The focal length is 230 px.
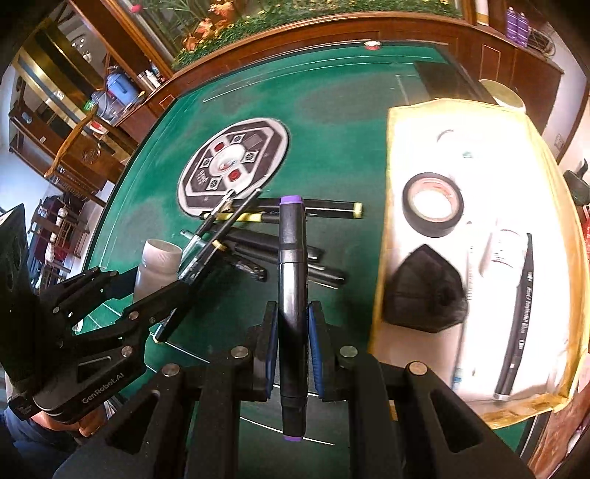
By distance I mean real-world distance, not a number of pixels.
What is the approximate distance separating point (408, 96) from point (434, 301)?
0.299 m

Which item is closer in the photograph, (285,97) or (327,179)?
(327,179)

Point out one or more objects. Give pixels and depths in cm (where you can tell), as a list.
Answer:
- pen (516, 324)
- purple-capped marker (291, 295): 11.1 cm
- yellow tray (384, 258): 14.4 cm
- green bench (332, 129): 26.5 cm

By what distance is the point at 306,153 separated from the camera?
261 millimetres

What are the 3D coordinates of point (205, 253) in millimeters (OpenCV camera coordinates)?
(-91, 5, 223)

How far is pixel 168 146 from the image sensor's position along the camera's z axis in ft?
1.381

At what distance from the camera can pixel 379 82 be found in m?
0.284

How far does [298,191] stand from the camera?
241 mm

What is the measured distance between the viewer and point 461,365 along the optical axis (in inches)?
4.71

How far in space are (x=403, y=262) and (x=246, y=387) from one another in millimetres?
135

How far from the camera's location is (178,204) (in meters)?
0.310

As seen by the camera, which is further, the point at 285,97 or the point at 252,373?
the point at 285,97

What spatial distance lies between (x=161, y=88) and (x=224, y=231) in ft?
5.034

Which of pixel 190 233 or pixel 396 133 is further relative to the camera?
pixel 190 233

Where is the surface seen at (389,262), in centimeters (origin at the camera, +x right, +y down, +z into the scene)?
(7.7, 1.2, 17.2)

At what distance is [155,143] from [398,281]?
0.619 meters

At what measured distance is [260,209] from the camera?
234 mm

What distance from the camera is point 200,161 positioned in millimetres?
335
